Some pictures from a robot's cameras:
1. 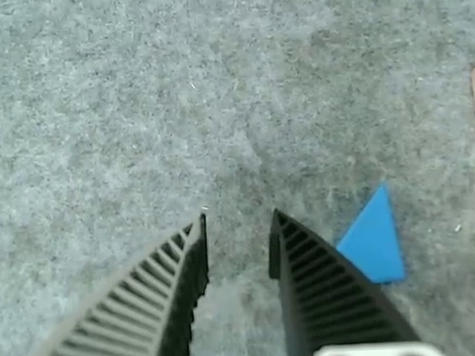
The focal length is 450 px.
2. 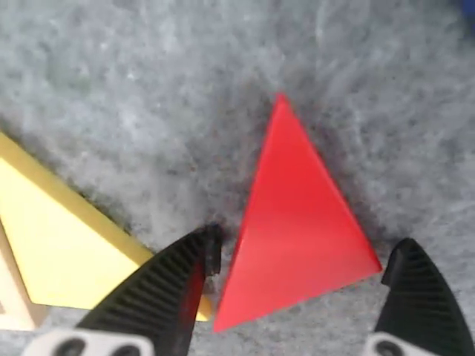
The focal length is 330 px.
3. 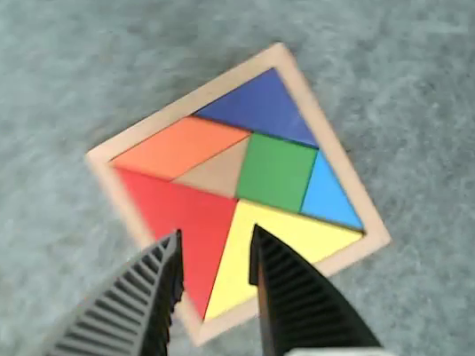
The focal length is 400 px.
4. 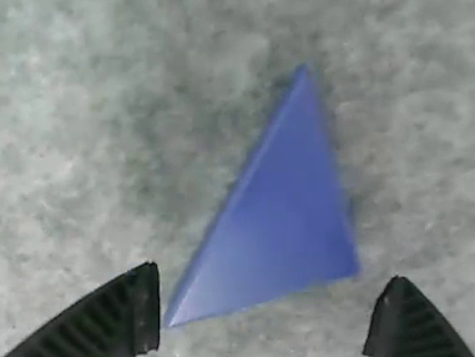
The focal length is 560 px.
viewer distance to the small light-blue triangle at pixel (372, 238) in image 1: 0.161 metres
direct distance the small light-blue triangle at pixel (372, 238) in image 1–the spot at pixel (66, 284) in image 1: 0.118 metres
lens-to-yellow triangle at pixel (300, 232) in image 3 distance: 0.215 metres
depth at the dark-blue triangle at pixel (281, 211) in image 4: 0.123 metres
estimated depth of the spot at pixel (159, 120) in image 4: 0.126 metres
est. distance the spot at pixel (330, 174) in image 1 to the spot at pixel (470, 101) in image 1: 0.065 metres
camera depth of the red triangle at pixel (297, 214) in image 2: 0.102 metres
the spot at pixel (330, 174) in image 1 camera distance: 0.179 metres
